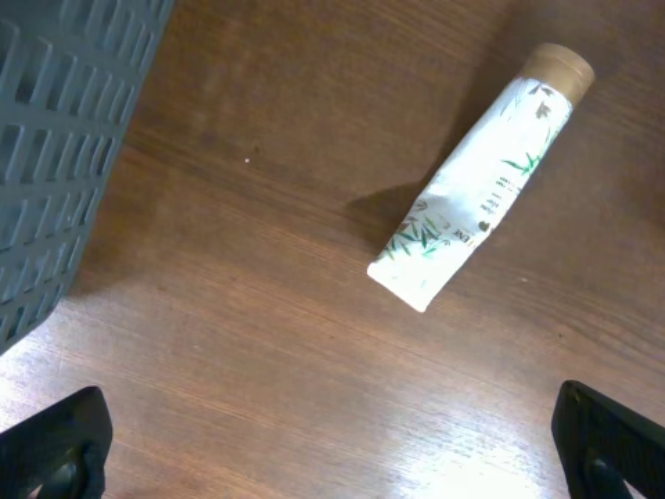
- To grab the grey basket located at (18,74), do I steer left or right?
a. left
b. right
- a
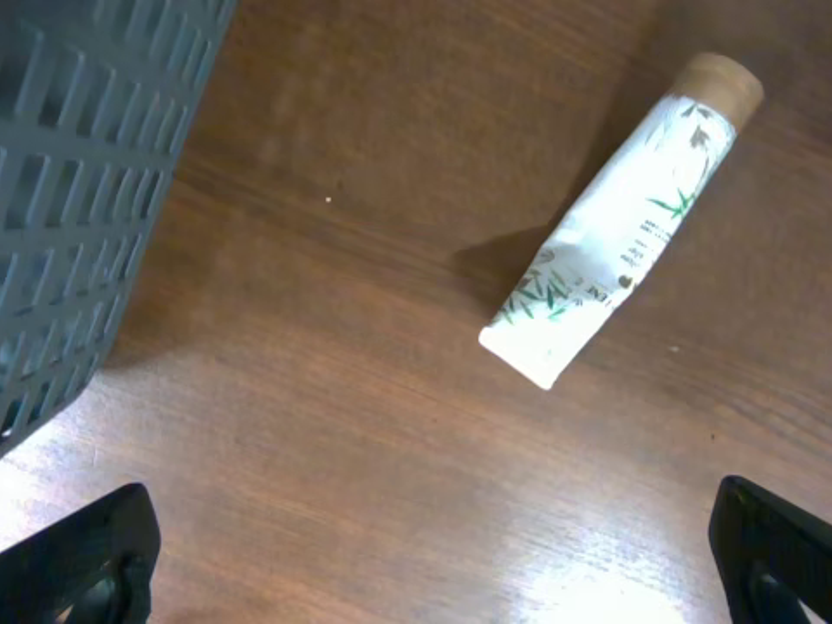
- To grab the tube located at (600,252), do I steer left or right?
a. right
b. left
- a
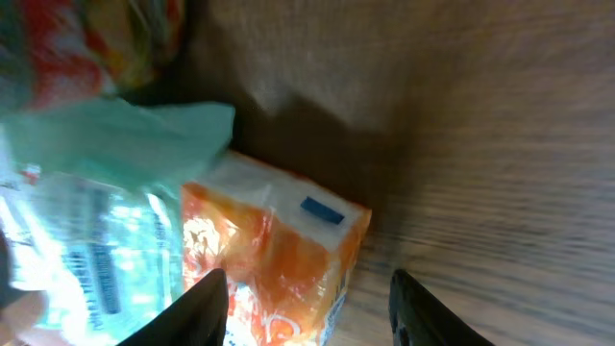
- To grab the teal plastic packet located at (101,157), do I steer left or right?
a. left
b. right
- a
